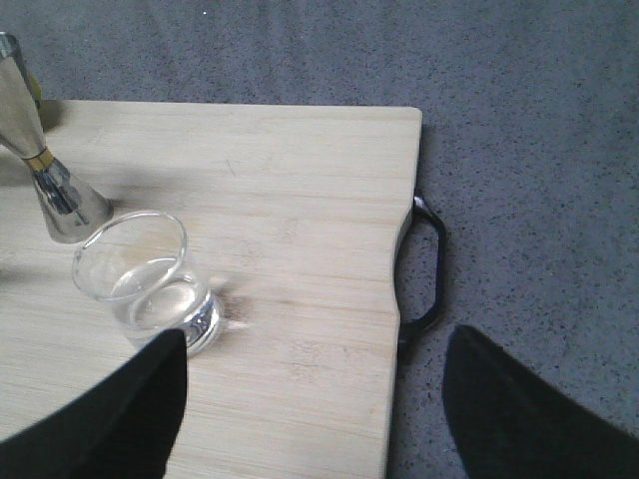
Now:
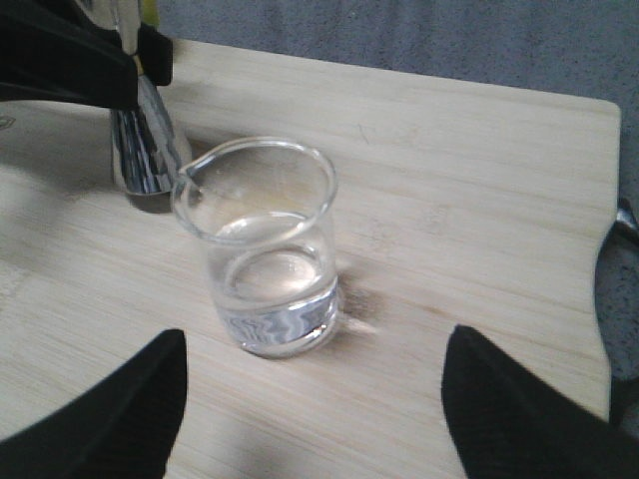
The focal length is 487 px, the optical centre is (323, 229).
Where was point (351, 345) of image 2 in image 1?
[231, 340]
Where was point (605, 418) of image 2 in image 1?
[394, 350]
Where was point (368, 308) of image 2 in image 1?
[242, 311]
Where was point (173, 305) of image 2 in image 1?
[97, 340]
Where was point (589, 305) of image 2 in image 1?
[388, 276]
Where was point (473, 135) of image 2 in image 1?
[314, 154]
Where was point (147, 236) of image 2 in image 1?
[67, 289]
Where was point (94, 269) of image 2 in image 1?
[30, 325]
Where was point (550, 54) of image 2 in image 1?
[381, 62]
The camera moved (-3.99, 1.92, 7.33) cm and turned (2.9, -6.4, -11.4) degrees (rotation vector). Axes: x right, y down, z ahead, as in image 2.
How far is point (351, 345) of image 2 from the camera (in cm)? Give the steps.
Same point in image 1: (231, 340)
Lens distortion: small
With the camera's turn undone = (231, 340) rotated by (-2.9, 6.4, 11.4) degrees = (263, 349)
Disparity in x = 263 − 351 = -88 px
Pixels from centre = 263 − 323 = -60 px
Depth = (focal length × move right − pixels from centre × move ahead) / disparity = (487 × (-3.99) − (-60) × 7.33) / (-88) = (-1943.13 − (-439.8)) / (-88) = -1503.33 / (-88) = 17.1 cm
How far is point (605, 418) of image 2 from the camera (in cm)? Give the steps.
Same point in image 1: (394, 350)
Lens distortion: small
With the camera's turn undone = (394, 350) rotated by (-2.9, 6.4, 11.4) degrees = (423, 397)
Disparity in x = 423 − 605 = -182 px
Pixels from centre = 423 − 323 = 100 px
Depth = (focal length × move right − pixels from centre × move ahead) / disparity = (487 × (-3.99) − 100 × 7.33) / (-182) = (-1943.13 − 733) / (-182) = -2676.13 / (-182) = 14.7 cm
